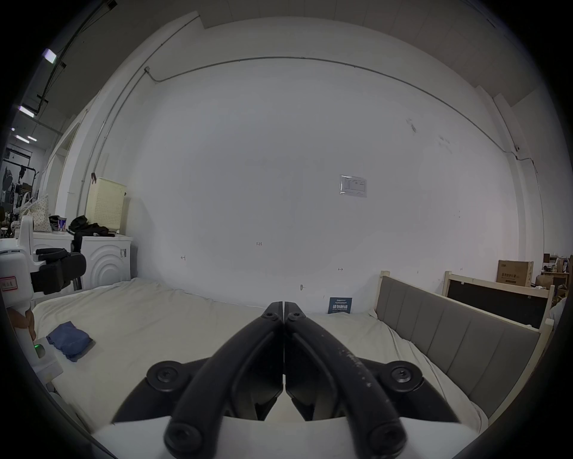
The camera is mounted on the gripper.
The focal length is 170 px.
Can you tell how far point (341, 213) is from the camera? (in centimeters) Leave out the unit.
121
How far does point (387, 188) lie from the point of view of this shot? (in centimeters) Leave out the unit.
122
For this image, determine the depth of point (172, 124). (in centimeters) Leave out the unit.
133
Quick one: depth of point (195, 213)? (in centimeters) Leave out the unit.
125
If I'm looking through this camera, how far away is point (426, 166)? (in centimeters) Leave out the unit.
121
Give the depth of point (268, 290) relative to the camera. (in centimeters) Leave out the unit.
119
